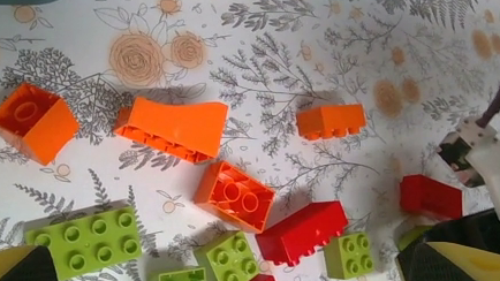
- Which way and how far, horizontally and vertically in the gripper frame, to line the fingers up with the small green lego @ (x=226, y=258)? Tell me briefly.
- Shift 0.1 cm left and 14.8 cm down.
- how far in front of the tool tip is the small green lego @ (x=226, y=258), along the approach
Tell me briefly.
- The small green lego @ (x=226, y=258) is 14.8 cm ahead.
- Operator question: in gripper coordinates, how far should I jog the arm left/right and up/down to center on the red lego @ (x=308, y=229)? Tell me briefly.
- Move 5.7 cm right and 14.9 cm down.
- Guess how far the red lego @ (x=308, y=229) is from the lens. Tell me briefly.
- Around 31.8 cm.
